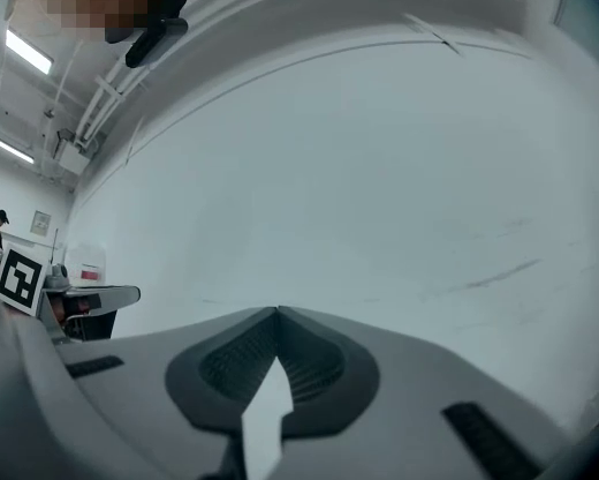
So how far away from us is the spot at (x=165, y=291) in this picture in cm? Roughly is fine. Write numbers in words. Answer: forty-seven centimetres
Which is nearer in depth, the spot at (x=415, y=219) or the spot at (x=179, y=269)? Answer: the spot at (x=415, y=219)
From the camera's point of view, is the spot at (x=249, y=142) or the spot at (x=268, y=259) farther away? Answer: the spot at (x=249, y=142)
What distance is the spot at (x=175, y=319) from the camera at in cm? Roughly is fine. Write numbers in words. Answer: forty-five centimetres
